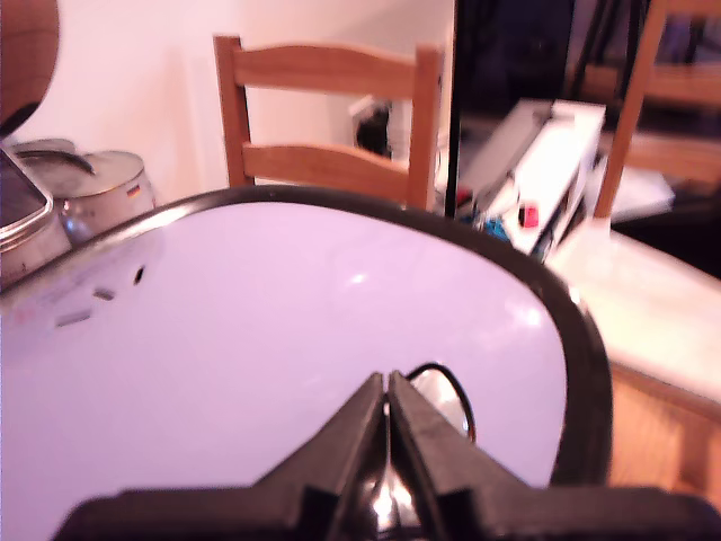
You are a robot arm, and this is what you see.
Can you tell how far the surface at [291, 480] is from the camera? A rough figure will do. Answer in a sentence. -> Measured from the camera, the surface at [291, 480] is 81 mm away.
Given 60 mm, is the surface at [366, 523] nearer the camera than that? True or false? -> false
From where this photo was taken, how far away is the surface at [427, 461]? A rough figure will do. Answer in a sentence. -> The surface at [427, 461] appears at a camera distance of 86 mm.
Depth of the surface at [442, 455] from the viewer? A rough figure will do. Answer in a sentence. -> By my estimate, the surface at [442, 455] is 88 mm from the camera.
